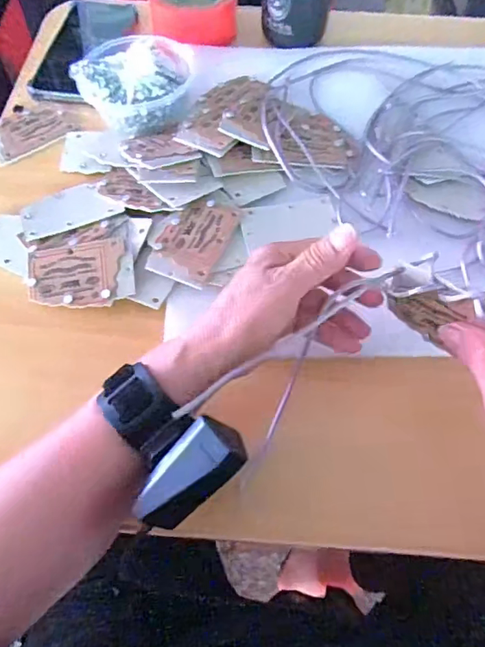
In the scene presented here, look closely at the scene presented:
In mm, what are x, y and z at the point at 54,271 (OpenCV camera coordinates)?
(-152, -42, 397)

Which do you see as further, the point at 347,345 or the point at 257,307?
the point at 347,345

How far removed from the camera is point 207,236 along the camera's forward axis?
0.41 meters

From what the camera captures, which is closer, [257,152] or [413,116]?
[257,152]

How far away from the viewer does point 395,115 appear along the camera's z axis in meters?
0.49

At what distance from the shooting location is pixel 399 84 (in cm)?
50.8

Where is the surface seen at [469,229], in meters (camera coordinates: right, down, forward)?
(0.194, -0.080, 0.422)

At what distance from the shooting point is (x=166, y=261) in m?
0.40

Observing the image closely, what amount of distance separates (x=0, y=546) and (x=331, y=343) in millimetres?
243

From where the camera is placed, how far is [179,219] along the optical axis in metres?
0.42

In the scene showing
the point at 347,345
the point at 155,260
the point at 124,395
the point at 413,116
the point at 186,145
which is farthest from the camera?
the point at 413,116

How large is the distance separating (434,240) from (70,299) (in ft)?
1.00

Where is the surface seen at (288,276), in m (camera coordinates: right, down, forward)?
(0.027, -0.028, 0.294)

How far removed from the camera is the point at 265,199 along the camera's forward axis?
438mm

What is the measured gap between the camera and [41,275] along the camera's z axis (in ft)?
1.30

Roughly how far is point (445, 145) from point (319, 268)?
26.2 centimetres

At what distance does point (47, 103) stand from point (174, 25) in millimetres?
171

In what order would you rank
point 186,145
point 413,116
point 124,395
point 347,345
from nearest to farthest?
1. point 124,395
2. point 347,345
3. point 186,145
4. point 413,116

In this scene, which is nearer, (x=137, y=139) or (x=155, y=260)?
(x=155, y=260)

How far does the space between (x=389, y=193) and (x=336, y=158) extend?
0.06 m

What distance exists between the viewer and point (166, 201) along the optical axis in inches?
16.70

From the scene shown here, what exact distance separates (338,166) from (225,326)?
9.13 inches

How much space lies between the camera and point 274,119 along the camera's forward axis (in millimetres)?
457
